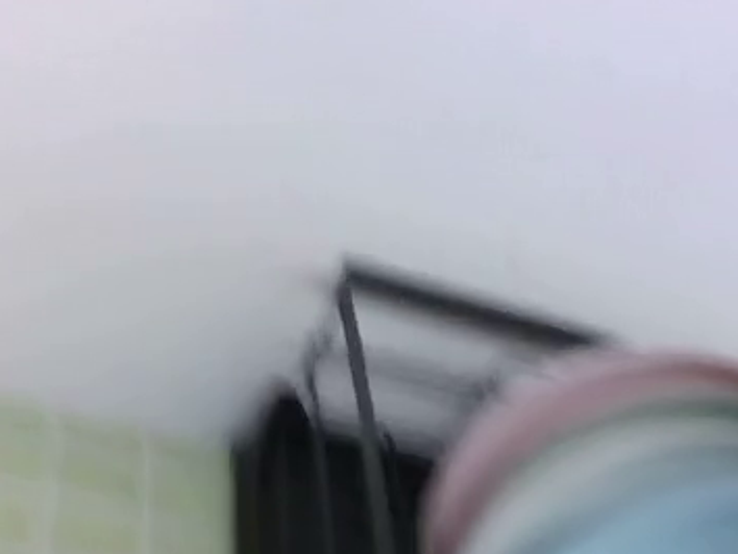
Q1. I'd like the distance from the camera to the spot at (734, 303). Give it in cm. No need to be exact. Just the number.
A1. 70

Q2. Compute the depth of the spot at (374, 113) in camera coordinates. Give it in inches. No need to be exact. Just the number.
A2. 25

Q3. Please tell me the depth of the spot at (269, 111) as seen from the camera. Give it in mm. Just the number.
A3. 625

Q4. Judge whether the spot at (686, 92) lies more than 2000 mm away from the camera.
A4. No

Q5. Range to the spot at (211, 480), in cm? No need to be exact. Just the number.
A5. 70

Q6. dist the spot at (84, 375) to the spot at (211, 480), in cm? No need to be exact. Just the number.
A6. 9

